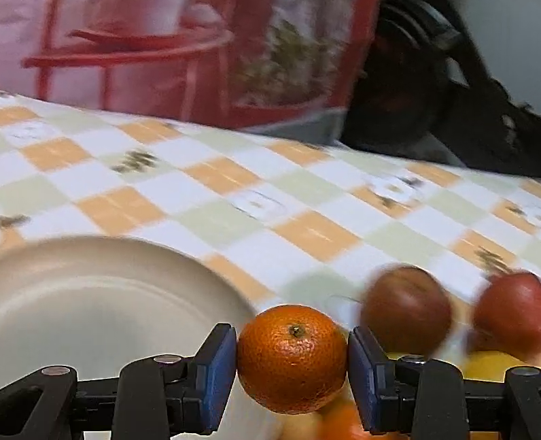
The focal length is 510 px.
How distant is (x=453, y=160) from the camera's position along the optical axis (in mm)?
1461

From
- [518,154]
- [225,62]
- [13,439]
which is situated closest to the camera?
[13,439]

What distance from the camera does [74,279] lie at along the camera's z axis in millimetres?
305

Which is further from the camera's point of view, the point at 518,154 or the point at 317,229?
the point at 518,154

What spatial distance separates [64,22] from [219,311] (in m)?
0.658

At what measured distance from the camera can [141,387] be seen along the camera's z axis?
0.305ft

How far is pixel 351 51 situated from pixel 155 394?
1.368 meters

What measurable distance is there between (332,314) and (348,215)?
0.132 m

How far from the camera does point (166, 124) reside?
1.786 ft

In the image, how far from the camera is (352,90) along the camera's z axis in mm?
1547

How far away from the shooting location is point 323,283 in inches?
14.43

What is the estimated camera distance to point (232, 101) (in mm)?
1132

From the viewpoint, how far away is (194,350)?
28.6 centimetres

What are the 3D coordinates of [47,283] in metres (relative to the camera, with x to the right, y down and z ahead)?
(-0.139, 0.039, 0.296)

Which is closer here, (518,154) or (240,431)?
(240,431)

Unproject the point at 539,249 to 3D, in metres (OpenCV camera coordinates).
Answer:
(0.270, 0.031, 0.461)

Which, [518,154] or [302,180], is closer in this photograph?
[302,180]

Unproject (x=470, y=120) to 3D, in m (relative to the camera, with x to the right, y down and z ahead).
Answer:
(0.566, -0.284, 1.347)

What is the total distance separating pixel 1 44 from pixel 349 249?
0.624m

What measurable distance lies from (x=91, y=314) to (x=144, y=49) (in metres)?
0.718

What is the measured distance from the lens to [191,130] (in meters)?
0.535

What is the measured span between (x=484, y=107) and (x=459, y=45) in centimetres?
19.0

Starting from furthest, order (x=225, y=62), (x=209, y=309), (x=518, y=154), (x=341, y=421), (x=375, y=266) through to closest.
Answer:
(x=518, y=154) → (x=225, y=62) → (x=375, y=266) → (x=209, y=309) → (x=341, y=421)
